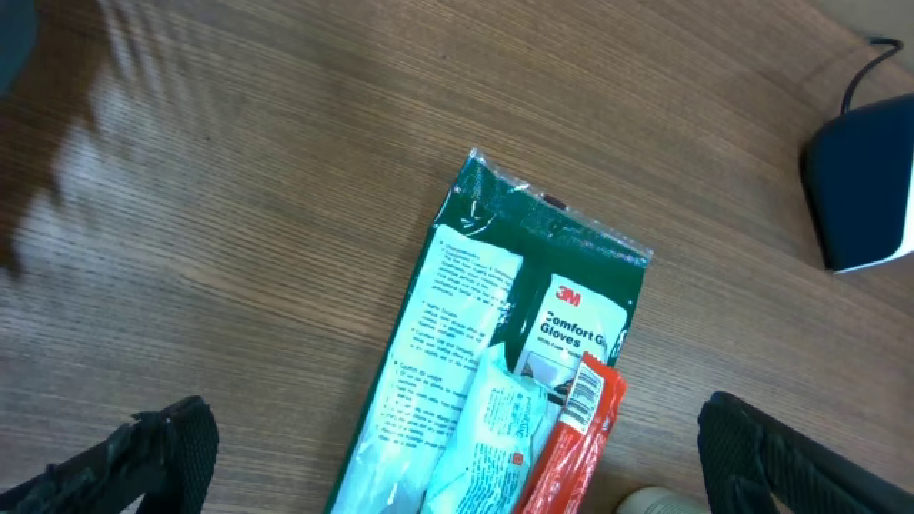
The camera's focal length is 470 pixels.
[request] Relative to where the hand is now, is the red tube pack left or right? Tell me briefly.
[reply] Right for the red tube pack.
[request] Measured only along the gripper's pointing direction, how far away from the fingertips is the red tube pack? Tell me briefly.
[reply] 8.1 centimetres ahead.
